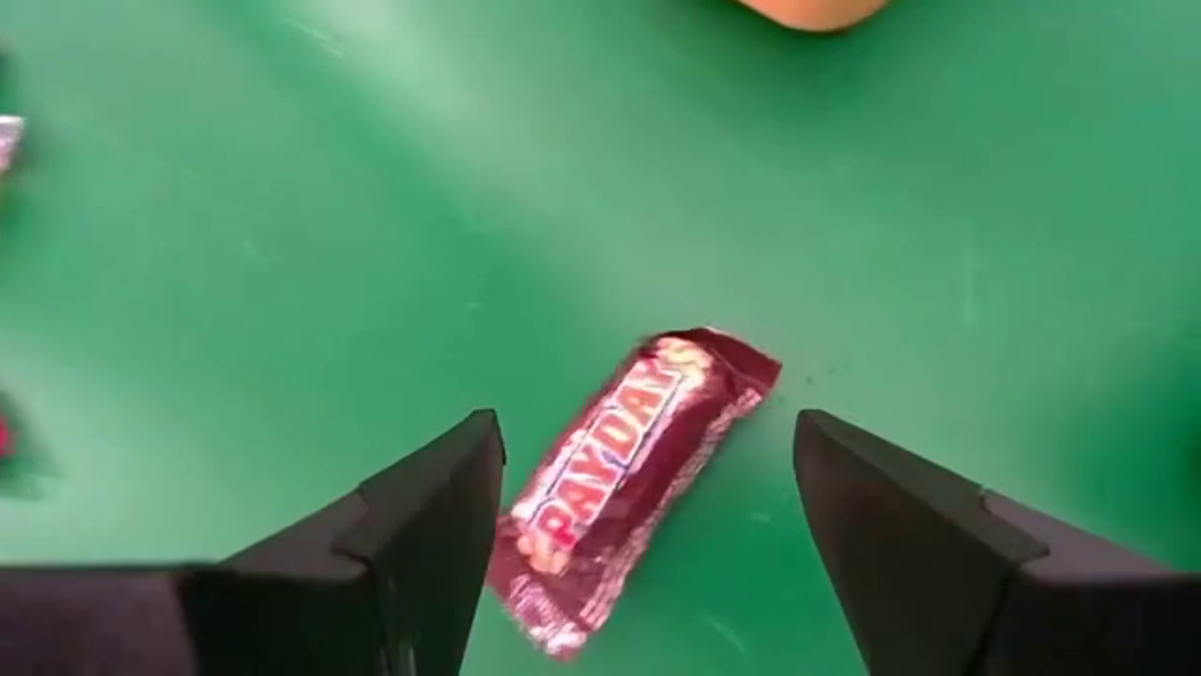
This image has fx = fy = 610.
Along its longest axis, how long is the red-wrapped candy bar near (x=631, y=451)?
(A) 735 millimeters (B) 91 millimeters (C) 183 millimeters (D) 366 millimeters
(B) 91 millimeters
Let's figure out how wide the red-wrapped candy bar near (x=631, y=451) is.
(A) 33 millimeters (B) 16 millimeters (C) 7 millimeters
(A) 33 millimeters
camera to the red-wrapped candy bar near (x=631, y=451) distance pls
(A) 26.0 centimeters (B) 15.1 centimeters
(B) 15.1 centimeters
